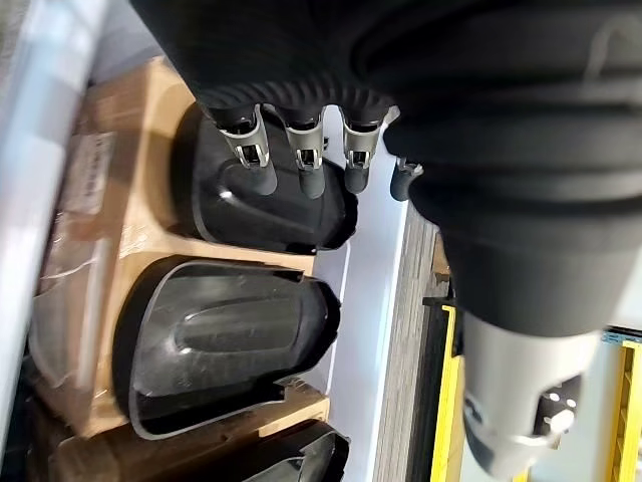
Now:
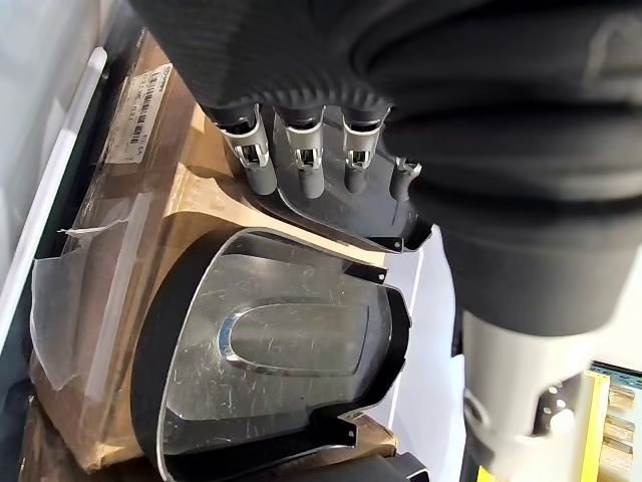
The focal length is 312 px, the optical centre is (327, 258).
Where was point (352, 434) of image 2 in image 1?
[282, 392]
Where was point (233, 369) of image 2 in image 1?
[186, 358]
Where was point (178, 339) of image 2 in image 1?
[137, 344]
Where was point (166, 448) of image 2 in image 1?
[139, 416]
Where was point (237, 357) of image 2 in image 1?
[188, 350]
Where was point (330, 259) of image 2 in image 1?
[259, 268]
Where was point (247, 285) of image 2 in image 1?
[190, 297]
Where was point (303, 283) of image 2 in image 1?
[238, 288]
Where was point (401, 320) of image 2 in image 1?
[333, 303]
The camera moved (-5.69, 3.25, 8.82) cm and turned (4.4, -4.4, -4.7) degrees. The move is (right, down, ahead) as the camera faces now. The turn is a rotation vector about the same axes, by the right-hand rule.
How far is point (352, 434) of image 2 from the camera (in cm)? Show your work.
Same point in image 1: (282, 392)
Lens distortion: small
With the camera's turn undone = (282, 392) rotated by (-4.4, 4.4, 4.7) degrees = (293, 417)
Parallax in x = 293 − 352 = -59 px
Pixels from centre = 293 − 327 = -34 px
Depth = (focal length × move right − pixels from centre × move ahead) / parallax = (312 × (-5.69) − (-34) × 8.82) / (-59) = (-1775.28 − (-299.88)) / (-59) = -1475.4 / (-59) = 25.0 cm
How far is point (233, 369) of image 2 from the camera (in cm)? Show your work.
Same point in image 1: (186, 358)
Lens distortion: small
With the camera's turn undone = (186, 358) rotated by (-4.4, 4.4, 4.7) degrees = (202, 370)
Parallax in x = 202 − 233 = -31 px
Pixels from centre = 202 − 327 = -125 px
Depth = (focal length × move right − pixels from centre × move ahead) / parallax = (312 × (-5.69) − (-125) × 8.82) / (-31) = (-1775.28 − (-1102.5)) / (-31) = -672.78 / (-31) = 21.7 cm
